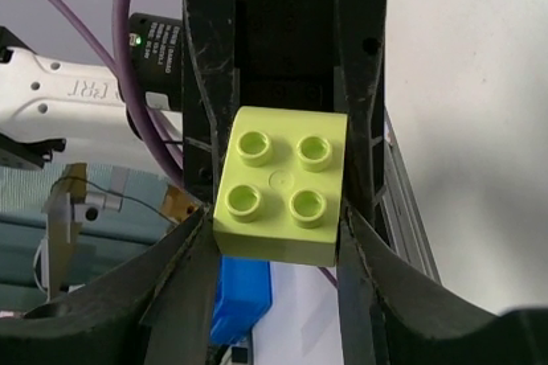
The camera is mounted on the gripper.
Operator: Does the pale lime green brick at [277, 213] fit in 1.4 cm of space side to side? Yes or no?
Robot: No.
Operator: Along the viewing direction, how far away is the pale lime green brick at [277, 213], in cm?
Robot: About 13.2 cm.
